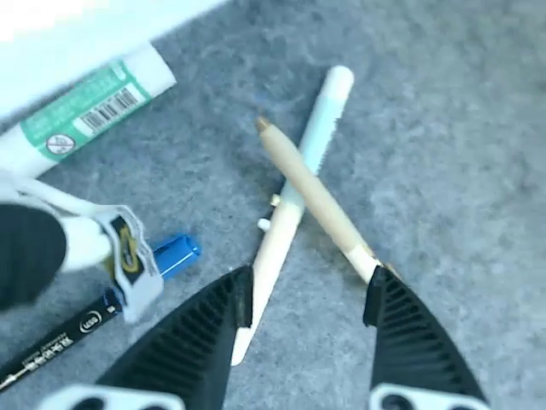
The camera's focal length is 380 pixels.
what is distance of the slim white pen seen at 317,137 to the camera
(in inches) Roughly 7 in from the viewpoint.
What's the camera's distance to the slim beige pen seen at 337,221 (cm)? Close to 17 cm.
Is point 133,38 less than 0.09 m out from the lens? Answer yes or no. no
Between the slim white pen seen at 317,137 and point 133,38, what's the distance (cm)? Straight line: 9 cm.
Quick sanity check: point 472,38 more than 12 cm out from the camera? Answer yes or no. yes
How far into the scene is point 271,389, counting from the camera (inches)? Roughly 8 in.
